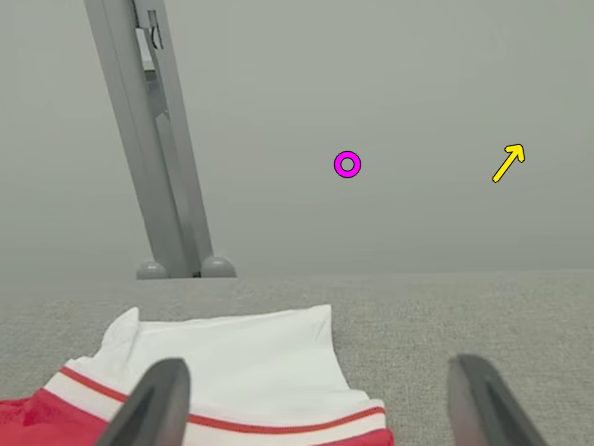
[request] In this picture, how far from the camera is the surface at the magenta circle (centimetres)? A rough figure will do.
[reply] 67
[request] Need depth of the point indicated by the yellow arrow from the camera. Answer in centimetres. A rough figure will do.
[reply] 63
